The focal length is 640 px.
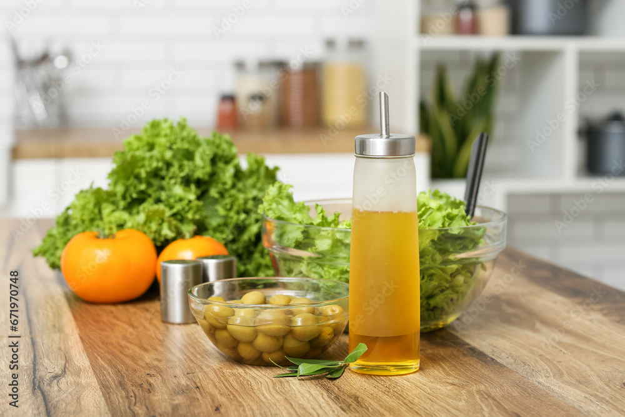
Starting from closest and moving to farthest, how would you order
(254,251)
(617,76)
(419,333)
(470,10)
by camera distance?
1. (419,333)
2. (254,251)
3. (470,10)
4. (617,76)

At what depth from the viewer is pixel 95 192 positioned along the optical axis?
1.02 metres

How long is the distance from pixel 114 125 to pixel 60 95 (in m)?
0.25

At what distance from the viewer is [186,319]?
0.88 m

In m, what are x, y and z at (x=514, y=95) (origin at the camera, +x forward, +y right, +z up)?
(2.96, 0.93, 0.52)

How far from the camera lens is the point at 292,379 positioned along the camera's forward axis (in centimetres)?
68

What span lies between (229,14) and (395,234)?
95.7 inches

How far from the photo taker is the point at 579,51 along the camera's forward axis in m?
2.67

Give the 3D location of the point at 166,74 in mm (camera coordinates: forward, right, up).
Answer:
(2861, -650, 596)

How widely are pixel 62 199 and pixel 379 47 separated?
1.50m

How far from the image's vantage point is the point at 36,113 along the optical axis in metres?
2.68

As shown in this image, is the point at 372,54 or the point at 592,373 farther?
the point at 372,54

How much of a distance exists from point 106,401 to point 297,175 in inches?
69.4

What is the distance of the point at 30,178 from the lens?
2191mm

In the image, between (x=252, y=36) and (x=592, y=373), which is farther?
(x=252, y=36)

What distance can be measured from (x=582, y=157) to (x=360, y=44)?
4.00 feet

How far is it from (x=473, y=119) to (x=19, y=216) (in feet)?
5.78

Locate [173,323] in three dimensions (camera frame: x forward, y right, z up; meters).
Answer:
(0.88, -0.19, -0.16)

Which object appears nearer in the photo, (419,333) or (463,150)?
(419,333)

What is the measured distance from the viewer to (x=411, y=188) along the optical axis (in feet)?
2.15

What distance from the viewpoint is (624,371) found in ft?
2.28

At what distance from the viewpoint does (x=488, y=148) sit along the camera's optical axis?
3012 mm

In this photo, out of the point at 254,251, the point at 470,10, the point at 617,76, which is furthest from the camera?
the point at 617,76
